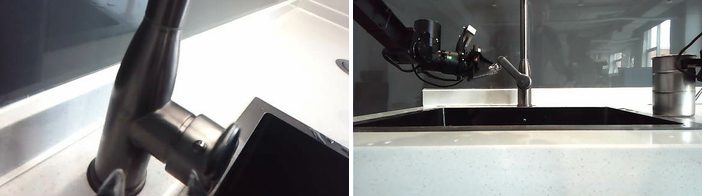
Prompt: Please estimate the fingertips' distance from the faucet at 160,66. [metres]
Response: 0.082

